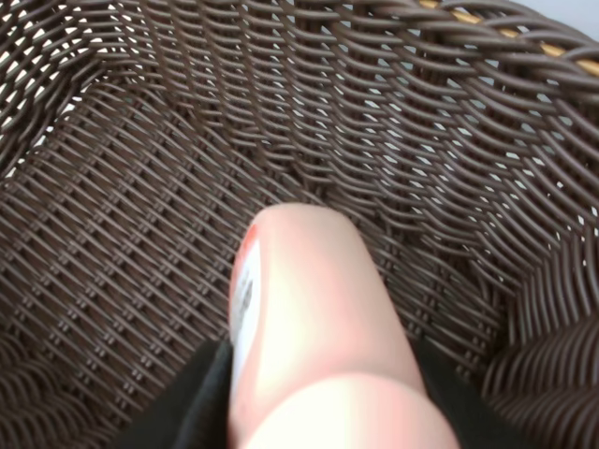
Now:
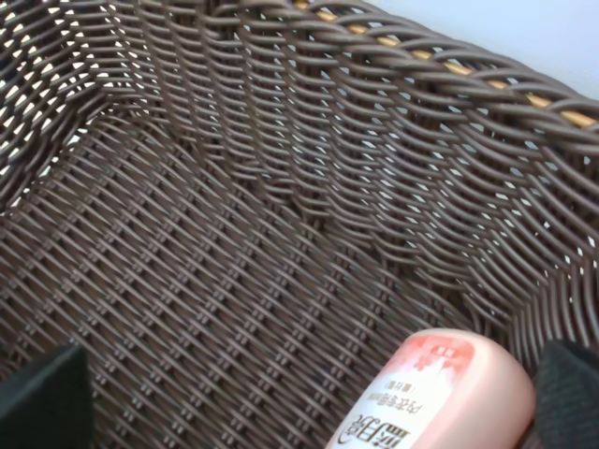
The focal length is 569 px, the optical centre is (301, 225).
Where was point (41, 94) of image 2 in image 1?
[33, 61]
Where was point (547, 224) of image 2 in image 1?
[560, 184]
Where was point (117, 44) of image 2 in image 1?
[110, 7]
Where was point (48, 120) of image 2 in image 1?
[41, 88]
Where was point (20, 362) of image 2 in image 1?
[18, 336]
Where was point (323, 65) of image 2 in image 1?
[323, 20]
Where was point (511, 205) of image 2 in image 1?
[522, 164]
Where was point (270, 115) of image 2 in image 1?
[268, 77]
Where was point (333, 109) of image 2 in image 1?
[335, 68]
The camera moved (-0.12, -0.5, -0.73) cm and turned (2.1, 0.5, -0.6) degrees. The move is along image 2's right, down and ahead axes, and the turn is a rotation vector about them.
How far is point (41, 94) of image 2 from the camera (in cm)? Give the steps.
Match in image 1: (33, 61)
Lens distortion: small
Corrected for the turn = (33, 61) rotated by (-2.1, -0.5, 0.6) degrees = (31, 80)
Parallax in y = 80 - 94 = -14 px
Pixels from centre = 80 - 225 = -145 px
Depth = (focal length * move down - pixels from centre * move ahead) / parallax = (569 * (-0.5) - (-145) * (-0.73)) / (-14) = (-284.5 - 105.85) / (-14) = -390.35 / (-14) = 27.9 cm
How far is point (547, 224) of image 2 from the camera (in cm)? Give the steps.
Match in image 1: (560, 184)
Lens distortion: small
Corrected for the turn = (560, 184) rotated by (-2.1, -0.5, 0.6) degrees = (554, 208)
Parallax in y = 208 - 224 = -16 px
Pixels from centre = 208 - 225 = -17 px
Depth = (focal length * move down - pixels from centre * move ahead) / parallax = (569 * (-0.5) - (-17) * (-0.73)) / (-16) = (-284.5 - 12.41) / (-16) = -296.91 / (-16) = 18.6 cm
